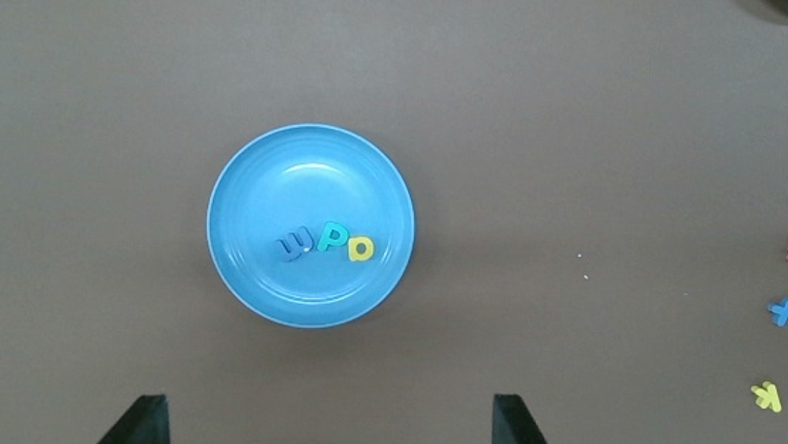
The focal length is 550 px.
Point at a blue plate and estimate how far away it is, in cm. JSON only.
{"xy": [311, 207], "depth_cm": 54.1}
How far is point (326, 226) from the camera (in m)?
0.538
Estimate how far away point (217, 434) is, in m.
0.572
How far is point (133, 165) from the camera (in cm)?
53.5
